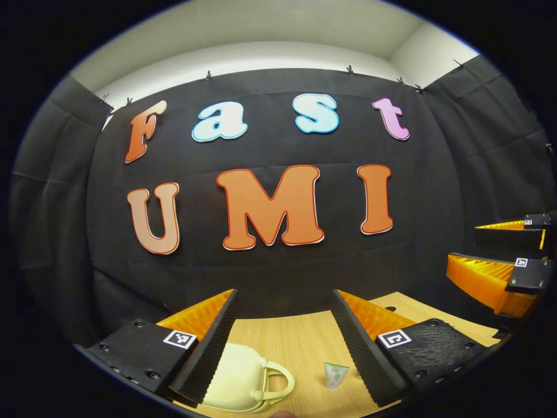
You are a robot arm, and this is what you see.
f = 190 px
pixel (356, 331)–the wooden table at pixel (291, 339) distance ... 591 millimetres
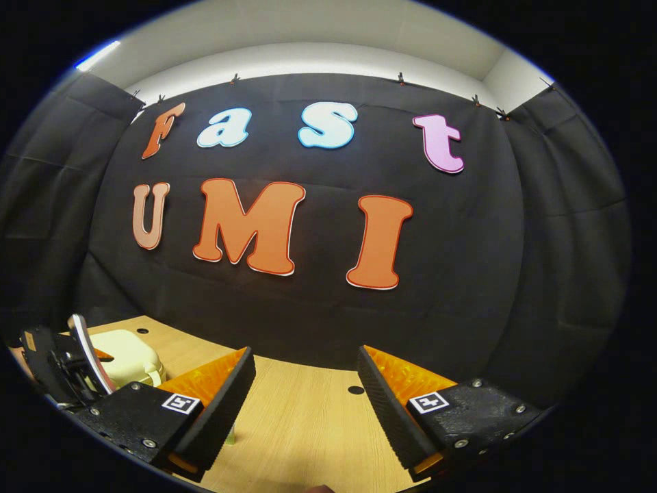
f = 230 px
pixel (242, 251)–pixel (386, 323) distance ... 493 millimetres
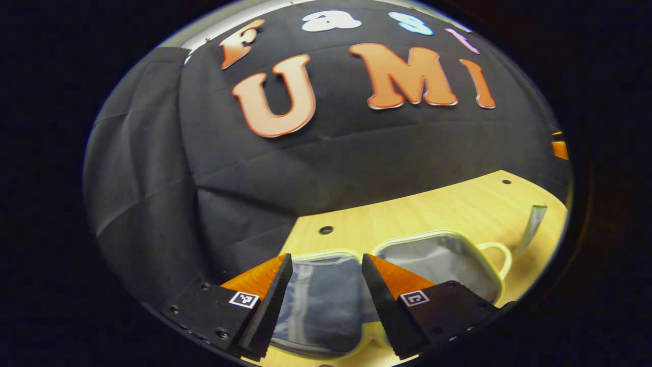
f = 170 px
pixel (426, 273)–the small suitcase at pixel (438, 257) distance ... 56 millimetres
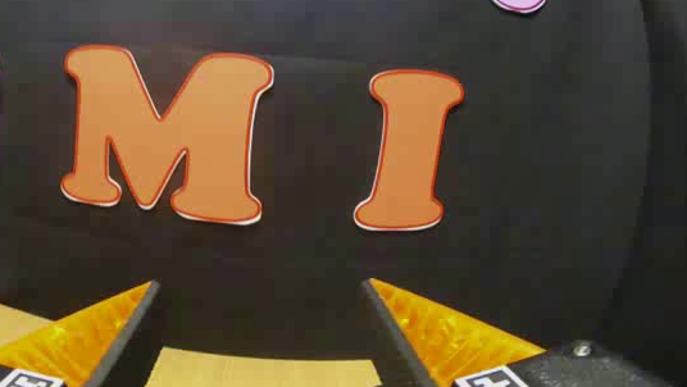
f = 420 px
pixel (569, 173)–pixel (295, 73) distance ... 516 millimetres
